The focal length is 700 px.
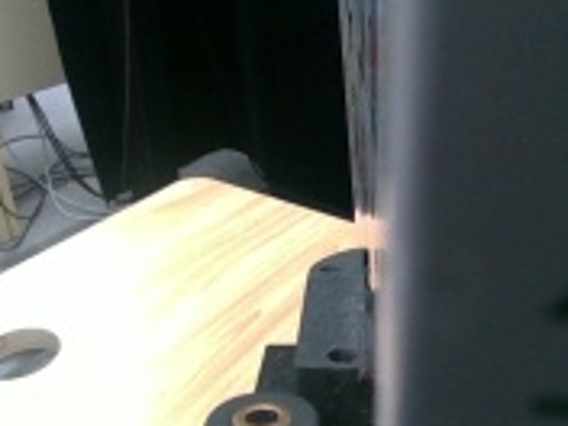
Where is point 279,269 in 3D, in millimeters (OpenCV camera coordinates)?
(-2, 41, 509)

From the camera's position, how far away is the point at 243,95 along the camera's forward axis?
1.719 metres

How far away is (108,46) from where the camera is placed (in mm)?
1471

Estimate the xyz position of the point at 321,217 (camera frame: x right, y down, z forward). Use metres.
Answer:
(0.032, 0.005, 0.575)

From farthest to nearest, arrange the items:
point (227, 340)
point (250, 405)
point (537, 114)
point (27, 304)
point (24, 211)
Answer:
point (24, 211) > point (27, 304) > point (227, 340) > point (250, 405) > point (537, 114)

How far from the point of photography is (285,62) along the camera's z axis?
5.263ft

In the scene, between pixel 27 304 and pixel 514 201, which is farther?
pixel 27 304

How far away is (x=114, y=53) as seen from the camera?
147.6 centimetres

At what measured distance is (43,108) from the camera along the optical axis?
1903 millimetres

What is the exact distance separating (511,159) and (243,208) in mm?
552

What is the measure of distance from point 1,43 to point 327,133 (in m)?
0.719

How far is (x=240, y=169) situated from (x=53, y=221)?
48.6 centimetres

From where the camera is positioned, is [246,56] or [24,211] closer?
[246,56]

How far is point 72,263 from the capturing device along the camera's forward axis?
0.525 m

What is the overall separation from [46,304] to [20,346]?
40mm

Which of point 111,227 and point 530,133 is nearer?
point 530,133

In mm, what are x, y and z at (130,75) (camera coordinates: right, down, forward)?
(-304, -274, 1471)

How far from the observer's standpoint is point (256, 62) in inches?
64.58

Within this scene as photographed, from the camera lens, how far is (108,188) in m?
1.584

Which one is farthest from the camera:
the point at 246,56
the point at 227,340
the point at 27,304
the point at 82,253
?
the point at 246,56

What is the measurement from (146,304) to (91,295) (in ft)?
0.135

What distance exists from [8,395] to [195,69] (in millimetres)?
1272

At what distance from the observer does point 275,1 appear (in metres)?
1.556
